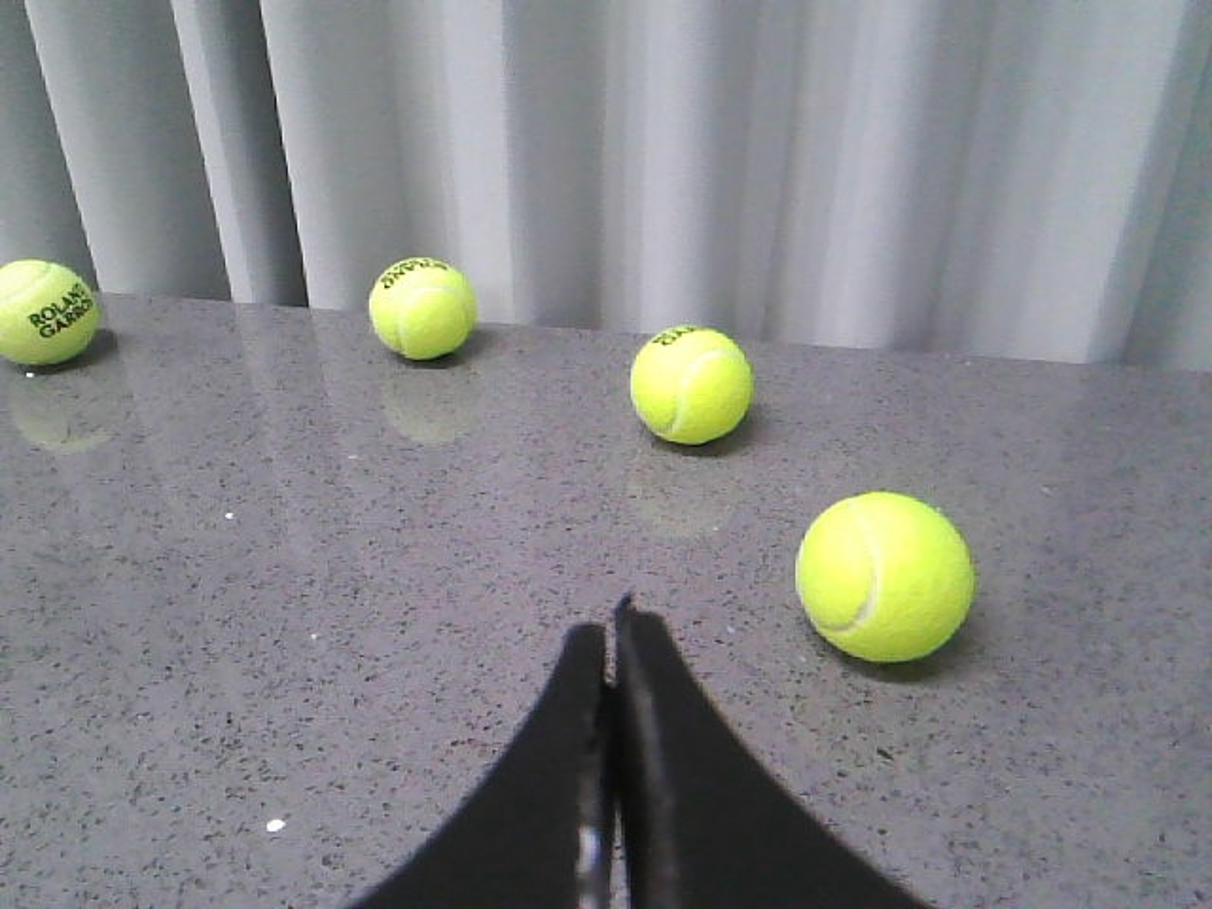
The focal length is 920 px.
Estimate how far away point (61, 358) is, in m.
0.609
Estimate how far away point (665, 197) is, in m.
0.621
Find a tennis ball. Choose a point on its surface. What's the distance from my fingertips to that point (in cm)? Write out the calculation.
Where the fingertips would meet: at (618, 686), depth ~ 11.7 cm
Tennis ball: at (885, 576), depth ~ 34.3 cm
Ahead = object depth - fingertip depth = 34.3 - 11.7 = 22.6 cm
Right of the fingertips ~ 10.0 cm
Down from the fingertips ~ 2.1 cm
Straight-line distance = sqrt(ahead**2 + right**2 + down**2) = sqrt(22.6**2 + 10.0**2 + 2.1**2) = 24.8 cm
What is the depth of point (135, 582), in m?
0.420
